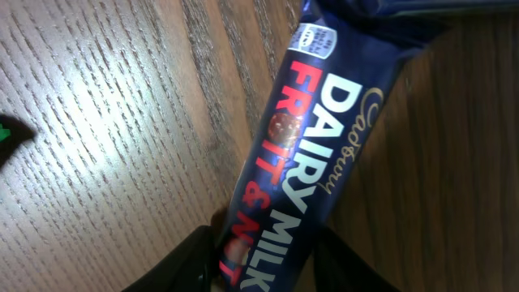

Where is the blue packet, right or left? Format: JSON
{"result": "right"}
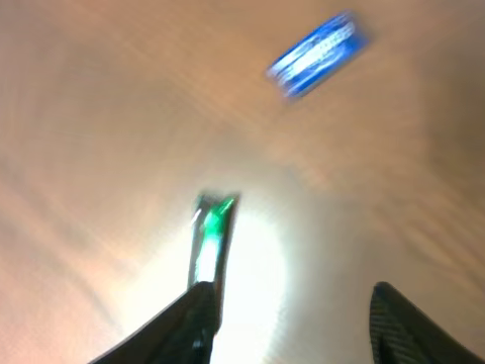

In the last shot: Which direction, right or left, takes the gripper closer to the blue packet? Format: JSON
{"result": "right"}
